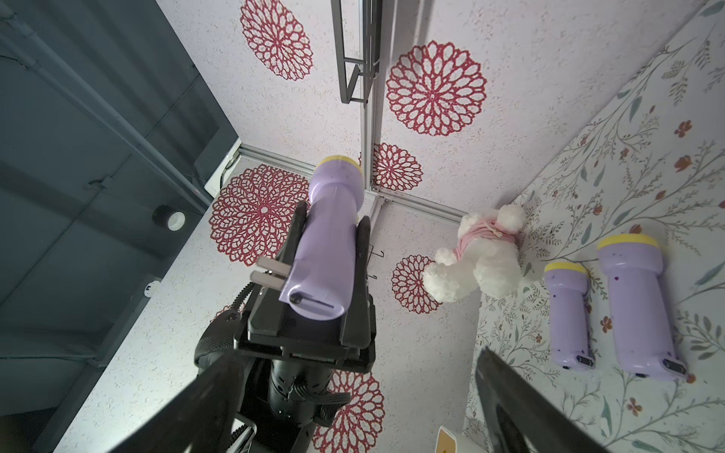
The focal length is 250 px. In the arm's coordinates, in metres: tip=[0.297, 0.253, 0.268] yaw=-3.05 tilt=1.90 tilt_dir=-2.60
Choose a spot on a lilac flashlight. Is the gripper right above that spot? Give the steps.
Lilac flashlight: pixel (630, 255)
Where the gripper would land: right of the image
Offset right in the image ~ 0.205 m (measured parallel to the ground, though from here the point appears left of the landing spot)
Offset up in the image ~ 0.110 m
Image right, in the arm's axes = (cos(yaw), sin(yaw)) = (cos(-3.05), sin(-3.05)) = (-0.996, -0.091)
Image up, in the arm's axes = (-sin(yaw), cos(yaw)) = (0.091, -0.996)
Move = offset right * image right + offset up * image up = 0.205 * (-0.996, -0.091) + 0.110 * (0.091, -0.996) = (-0.194, -0.128) m
Goal = tip + move = (0.297, 0.253) + (-0.194, -0.128) = (0.103, 0.125) m
Length of the move = sqrt((-0.194)**2 + (-0.128)**2) = 0.232 m
Lined up (within 0.02 m)? 0.232 >= 0.02, so no
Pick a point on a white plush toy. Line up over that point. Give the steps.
White plush toy: pixel (482, 263)
Where the gripper would land: right of the image
Offset right in the image ~ 0.280 m (measured parallel to the ground, though from here the point appears left of the landing spot)
Offset up in the image ~ 0.293 m
Image right, in the arm's axes = (cos(yaw), sin(yaw)) = (cos(-3.05), sin(-3.05)) = (-0.996, -0.091)
Image up, in the arm's axes = (-sin(yaw), cos(yaw)) = (0.091, -0.996)
Move = offset right * image right + offset up * image up = 0.280 * (-0.996, -0.091) + 0.293 * (0.091, -0.996) = (-0.252, -0.317) m
Goal = tip + move = (0.297, 0.253) + (-0.252, -0.317) = (0.045, -0.064) m
Length of the move = sqrt((-0.252)**2 + (-0.317)**2) = 0.405 m
Lined up already (within 0.02 m)? 0.405 >= 0.02, so no
